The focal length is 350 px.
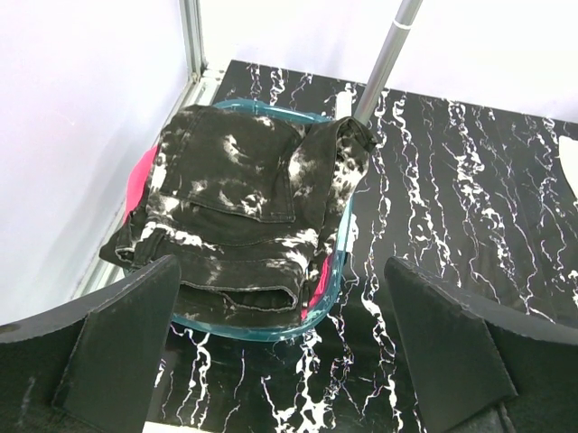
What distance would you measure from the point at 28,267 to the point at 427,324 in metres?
0.442

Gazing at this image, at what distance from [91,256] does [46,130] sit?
202mm

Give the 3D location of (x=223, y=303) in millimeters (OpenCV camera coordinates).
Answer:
(-65, 81, 342)

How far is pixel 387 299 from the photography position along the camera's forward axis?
1.598ft

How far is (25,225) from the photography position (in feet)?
1.233

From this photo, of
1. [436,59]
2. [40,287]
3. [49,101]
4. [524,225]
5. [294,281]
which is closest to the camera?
[294,281]

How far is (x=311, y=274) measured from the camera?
0.391 m

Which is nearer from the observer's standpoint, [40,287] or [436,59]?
[40,287]

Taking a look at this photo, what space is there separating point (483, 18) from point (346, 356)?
651 millimetres

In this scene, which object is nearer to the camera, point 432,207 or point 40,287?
point 40,287

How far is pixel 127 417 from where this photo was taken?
0.324 feet

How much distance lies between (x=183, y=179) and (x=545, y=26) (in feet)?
2.338

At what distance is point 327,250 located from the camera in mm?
415

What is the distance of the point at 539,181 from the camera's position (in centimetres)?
66.1

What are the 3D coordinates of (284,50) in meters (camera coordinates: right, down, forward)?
(-0.013, -0.363, 0.749)

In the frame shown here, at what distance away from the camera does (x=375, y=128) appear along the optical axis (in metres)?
0.699

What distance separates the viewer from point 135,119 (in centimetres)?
57.4

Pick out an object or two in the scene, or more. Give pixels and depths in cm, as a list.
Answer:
- magenta pink trousers (143, 176): 42.8 cm
